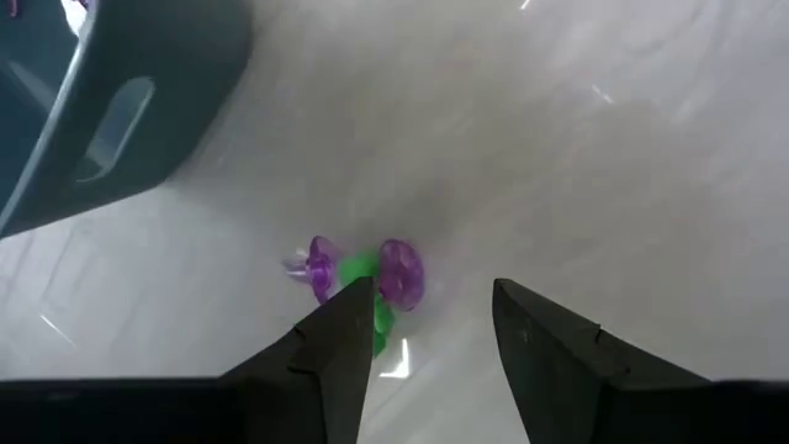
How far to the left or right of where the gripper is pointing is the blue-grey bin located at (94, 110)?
Left by 7.7 cm.
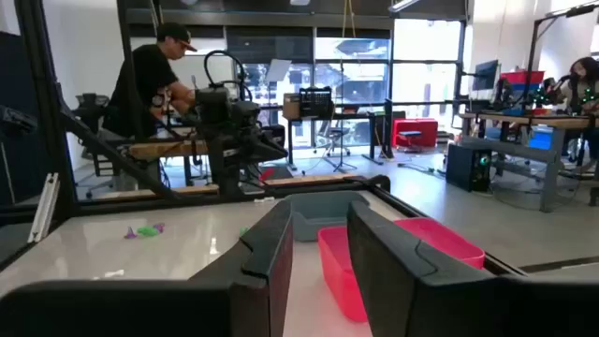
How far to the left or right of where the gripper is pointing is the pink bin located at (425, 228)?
Right by 18.4 cm.
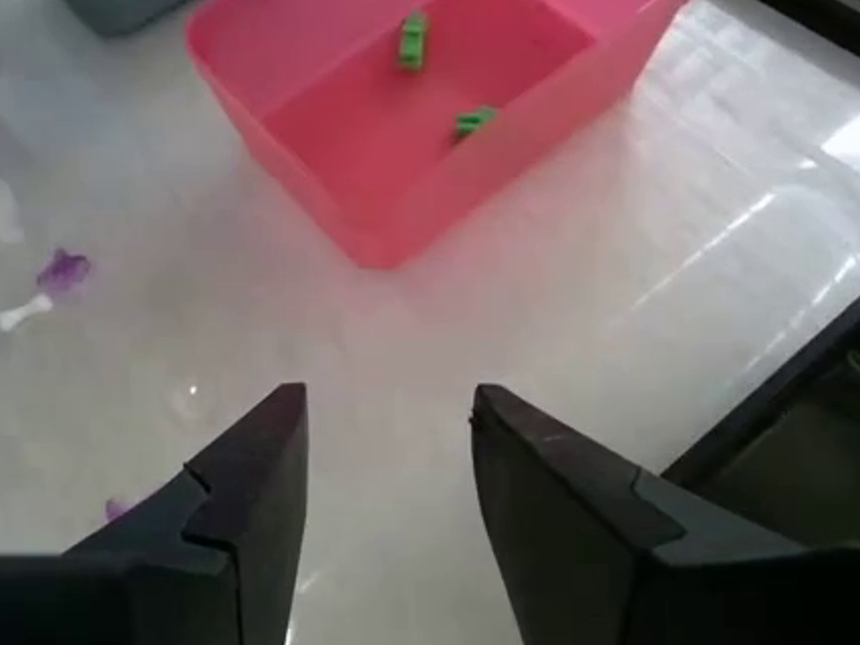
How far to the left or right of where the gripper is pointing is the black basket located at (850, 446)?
Right by 16.8 cm.
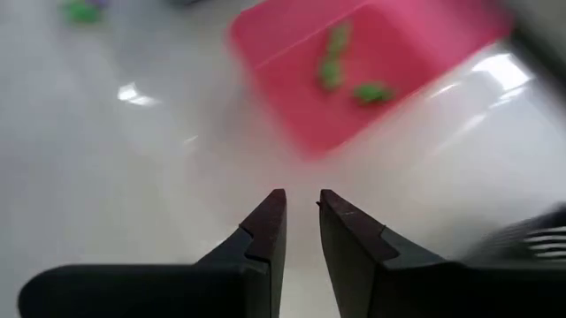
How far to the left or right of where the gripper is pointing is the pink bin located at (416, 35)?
Right by 12.2 cm.
